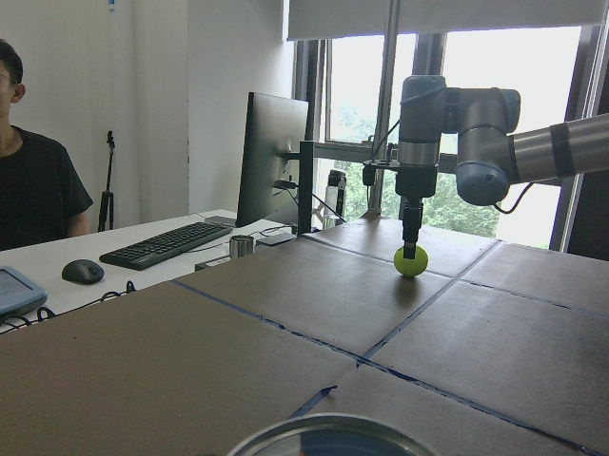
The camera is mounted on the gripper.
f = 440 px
- Is the separation between the spot at <393, 284> and the camera under 1400 mm? (Y/N)
- Y
- whats closer to the camera the spot at <287, 308> or the ball
Reply in plain English.
- The spot at <287, 308> and the ball differ in depth, and the closer of them is the spot at <287, 308>.
- depth from camera for the seated person
Reply in plain English.
- The distance from the camera to the seated person is 1303 mm.
